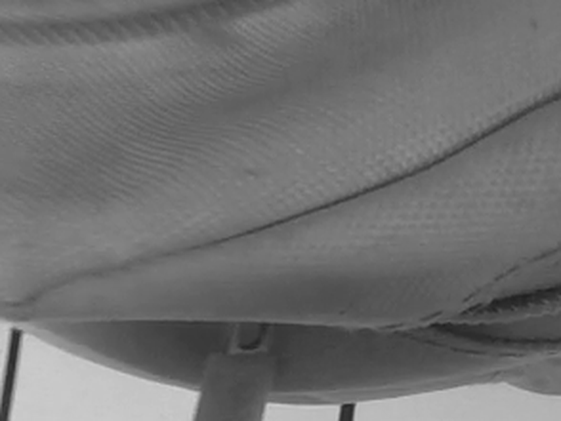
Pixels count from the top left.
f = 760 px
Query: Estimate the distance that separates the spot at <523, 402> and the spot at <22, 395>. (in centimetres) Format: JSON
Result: {"answer_cm": 14.1}
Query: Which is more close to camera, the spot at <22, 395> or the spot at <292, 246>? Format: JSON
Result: {"answer": "spot at <292, 246>"}
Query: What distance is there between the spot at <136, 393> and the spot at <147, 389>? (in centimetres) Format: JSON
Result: {"answer_cm": 0.4}
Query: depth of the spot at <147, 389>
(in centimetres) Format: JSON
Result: {"answer_cm": 21.3}
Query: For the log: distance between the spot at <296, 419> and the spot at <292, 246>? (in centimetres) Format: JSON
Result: {"answer_cm": 15.0}
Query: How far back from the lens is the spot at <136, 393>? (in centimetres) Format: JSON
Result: {"answer_cm": 21.3}
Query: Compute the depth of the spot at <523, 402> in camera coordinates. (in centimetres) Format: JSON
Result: {"answer_cm": 20.6}
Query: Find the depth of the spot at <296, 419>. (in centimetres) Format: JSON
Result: {"answer_cm": 20.9}
